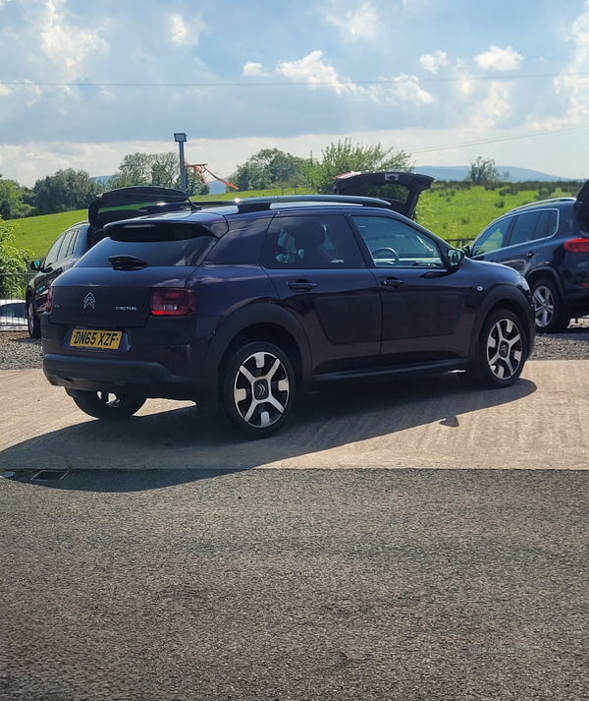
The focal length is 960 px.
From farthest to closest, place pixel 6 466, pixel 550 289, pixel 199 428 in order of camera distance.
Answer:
pixel 550 289
pixel 199 428
pixel 6 466

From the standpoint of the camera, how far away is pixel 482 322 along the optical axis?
8.59 metres

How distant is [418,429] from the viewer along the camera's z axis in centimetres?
718

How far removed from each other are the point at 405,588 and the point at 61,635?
1357 millimetres

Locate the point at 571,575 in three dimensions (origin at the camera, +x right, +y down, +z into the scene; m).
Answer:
(1.15, 0.93, 3.99)

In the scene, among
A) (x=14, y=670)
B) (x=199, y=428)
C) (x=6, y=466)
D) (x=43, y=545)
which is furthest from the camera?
(x=199, y=428)

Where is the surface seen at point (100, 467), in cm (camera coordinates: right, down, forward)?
(-128, 77, 633)

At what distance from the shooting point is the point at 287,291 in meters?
7.12

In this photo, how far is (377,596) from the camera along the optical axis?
380cm

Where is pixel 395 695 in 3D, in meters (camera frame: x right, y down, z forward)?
(0.31, 1.06, 2.96)

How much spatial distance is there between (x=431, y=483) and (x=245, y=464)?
4.23 feet

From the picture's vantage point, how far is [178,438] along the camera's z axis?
23.8 feet

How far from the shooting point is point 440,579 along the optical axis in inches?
156

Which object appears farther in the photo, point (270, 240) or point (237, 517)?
point (270, 240)

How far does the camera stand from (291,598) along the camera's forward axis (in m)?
3.81

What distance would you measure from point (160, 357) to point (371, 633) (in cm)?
352

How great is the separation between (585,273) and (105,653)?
37.6 ft

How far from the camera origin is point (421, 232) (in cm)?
840

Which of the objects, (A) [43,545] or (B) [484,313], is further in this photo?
(B) [484,313]

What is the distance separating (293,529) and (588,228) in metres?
10.2

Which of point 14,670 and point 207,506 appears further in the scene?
point 207,506

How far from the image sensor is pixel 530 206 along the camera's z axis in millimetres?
14750

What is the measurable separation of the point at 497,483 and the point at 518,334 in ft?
11.9
